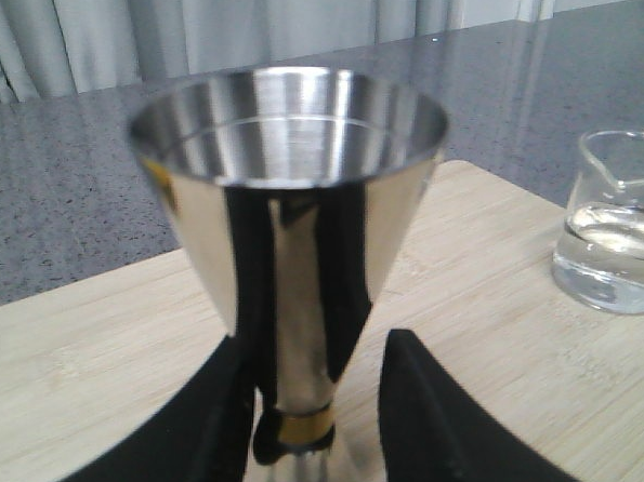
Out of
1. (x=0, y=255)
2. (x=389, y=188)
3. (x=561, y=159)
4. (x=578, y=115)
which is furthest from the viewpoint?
(x=578, y=115)

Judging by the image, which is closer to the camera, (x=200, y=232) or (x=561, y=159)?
(x=200, y=232)

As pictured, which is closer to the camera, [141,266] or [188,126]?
[188,126]

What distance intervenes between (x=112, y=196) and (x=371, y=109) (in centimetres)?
27.3

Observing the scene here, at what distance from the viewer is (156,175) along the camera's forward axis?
0.217ft

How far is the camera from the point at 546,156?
0.383m

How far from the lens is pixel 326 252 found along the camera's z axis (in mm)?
67

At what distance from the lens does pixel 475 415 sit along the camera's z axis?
83mm

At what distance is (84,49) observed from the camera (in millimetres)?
482

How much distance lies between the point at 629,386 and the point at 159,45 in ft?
1.634

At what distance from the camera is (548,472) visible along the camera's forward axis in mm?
69

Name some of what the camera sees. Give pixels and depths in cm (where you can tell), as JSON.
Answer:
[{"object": "jigger", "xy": [290, 160], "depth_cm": 10.2}, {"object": "beaker", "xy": [619, 248]}]

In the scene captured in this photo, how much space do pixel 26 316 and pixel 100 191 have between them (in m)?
0.139

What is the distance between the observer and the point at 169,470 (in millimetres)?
66

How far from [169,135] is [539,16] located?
0.823m

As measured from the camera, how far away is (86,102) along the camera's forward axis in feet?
1.540

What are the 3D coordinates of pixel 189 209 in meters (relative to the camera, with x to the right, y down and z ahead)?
(-0.016, -0.004, 0.066)

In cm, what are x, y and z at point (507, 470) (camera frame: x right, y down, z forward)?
(2.3, 2.9, 6.9)
